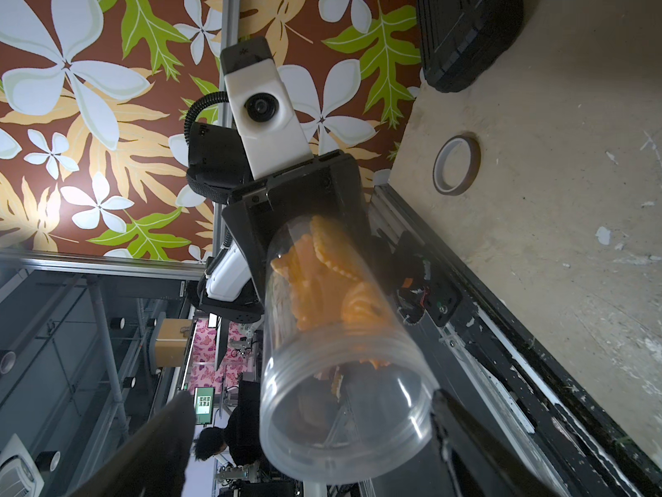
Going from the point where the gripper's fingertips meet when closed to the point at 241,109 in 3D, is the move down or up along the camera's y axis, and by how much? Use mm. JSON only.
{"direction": "up", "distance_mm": 126}

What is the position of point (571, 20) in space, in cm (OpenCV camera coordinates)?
(27.5, -24.4, 34.3)

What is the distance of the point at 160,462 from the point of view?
74mm

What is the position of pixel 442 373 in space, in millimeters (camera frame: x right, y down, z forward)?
(185, 195, 483)

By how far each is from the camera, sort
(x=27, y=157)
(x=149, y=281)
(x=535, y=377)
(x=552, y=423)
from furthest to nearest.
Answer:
(x=149, y=281)
(x=27, y=157)
(x=535, y=377)
(x=552, y=423)

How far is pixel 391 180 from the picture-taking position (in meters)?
0.701

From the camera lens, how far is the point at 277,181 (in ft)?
0.677

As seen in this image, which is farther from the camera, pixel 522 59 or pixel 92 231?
pixel 92 231

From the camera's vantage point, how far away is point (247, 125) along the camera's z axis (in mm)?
168

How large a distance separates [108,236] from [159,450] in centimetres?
78.5

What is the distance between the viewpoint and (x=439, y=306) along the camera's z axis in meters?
0.494

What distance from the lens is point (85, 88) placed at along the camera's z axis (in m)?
0.504

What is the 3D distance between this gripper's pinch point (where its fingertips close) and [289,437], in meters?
0.013

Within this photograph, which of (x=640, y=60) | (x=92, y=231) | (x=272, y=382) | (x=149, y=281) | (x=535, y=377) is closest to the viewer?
(x=272, y=382)

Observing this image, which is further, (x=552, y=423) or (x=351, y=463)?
(x=552, y=423)

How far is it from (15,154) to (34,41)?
21.9 cm

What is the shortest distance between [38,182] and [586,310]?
0.960 m

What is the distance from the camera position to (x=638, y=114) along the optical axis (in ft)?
0.926

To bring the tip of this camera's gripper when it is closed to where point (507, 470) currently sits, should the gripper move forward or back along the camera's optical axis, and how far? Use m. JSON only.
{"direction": "back", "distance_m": 0.030}

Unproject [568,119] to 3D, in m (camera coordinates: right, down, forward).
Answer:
(0.267, -0.136, 0.337)

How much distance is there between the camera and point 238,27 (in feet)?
1.672

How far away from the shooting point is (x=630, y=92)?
0.289 metres

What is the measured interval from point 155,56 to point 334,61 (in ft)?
1.178

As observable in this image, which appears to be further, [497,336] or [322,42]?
[322,42]

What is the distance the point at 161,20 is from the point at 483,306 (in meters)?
0.714

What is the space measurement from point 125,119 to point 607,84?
0.755m

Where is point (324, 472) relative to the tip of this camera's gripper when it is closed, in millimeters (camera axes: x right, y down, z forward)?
(4, 23, 3)
